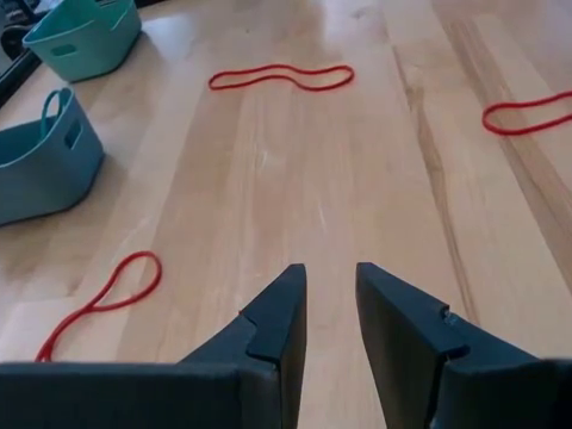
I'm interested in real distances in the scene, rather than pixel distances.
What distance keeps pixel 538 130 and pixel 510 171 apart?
4.1cm

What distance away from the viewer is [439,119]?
0.887 feet

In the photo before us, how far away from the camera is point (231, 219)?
0.260m

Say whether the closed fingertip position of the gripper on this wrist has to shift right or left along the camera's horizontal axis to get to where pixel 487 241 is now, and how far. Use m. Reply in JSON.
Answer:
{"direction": "right", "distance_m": 0.094}

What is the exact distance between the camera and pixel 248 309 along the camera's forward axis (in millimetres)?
76

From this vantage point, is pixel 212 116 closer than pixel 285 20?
Yes

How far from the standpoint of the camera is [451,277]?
0.634 ft

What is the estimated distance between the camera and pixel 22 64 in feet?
1.805

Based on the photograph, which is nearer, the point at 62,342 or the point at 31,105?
the point at 62,342

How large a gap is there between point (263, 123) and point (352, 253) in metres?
0.154

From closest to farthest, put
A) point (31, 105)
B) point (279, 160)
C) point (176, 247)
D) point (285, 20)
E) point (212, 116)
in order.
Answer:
point (176, 247) < point (279, 160) < point (212, 116) < point (285, 20) < point (31, 105)

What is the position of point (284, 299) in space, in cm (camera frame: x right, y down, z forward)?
(0.0, 1.8, 8.0)

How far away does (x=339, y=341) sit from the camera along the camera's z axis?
0.187 m

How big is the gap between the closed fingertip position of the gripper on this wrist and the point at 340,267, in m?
0.107

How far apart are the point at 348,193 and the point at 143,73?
0.329 m

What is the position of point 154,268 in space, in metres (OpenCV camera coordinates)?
(-0.085, 0.035, 0.250)

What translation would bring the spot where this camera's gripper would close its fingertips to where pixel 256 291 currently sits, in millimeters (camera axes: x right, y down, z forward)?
(-28, 23, 109)

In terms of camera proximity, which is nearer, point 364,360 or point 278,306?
point 278,306

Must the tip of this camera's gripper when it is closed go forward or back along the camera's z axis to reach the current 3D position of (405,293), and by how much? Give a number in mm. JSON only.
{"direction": "back", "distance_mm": 26}

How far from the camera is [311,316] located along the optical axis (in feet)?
0.653

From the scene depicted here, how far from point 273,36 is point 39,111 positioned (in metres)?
0.292

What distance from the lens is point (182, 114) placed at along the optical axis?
1.209ft

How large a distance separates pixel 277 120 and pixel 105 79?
10.87 inches

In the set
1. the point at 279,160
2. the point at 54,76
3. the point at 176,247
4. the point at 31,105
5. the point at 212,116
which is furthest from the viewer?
the point at 54,76

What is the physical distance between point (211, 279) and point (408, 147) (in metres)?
0.155

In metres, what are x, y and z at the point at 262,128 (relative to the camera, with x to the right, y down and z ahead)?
(-0.019, -0.071, 0.320)

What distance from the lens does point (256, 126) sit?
323mm
